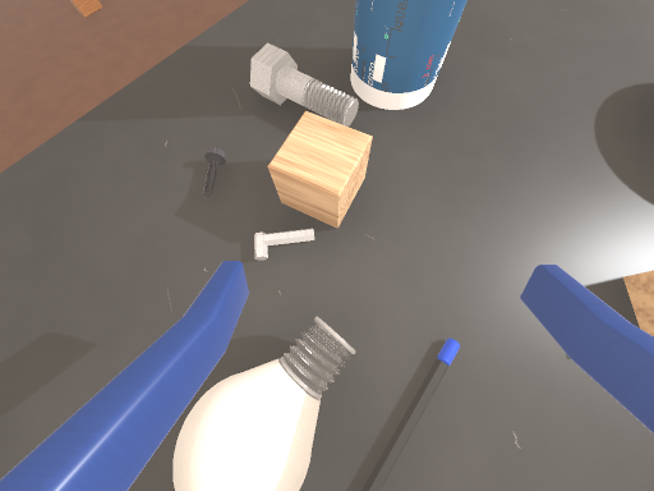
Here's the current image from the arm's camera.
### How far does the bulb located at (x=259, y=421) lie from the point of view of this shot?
97 millimetres

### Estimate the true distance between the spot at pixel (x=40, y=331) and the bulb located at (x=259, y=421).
158 millimetres

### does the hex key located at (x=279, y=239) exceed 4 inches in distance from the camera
yes

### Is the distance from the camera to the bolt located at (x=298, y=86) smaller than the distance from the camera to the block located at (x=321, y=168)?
no

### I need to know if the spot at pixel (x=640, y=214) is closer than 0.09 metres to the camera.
no

